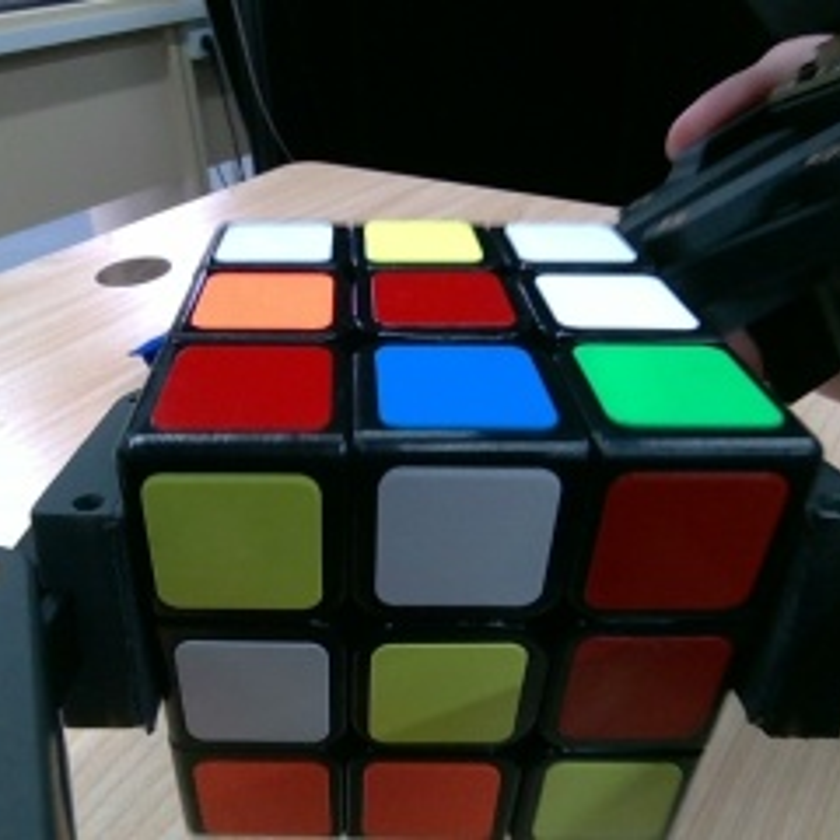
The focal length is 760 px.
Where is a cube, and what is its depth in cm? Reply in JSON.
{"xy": [442, 509], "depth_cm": 6.8}
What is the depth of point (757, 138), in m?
0.16
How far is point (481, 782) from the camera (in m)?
0.08
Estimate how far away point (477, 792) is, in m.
0.09
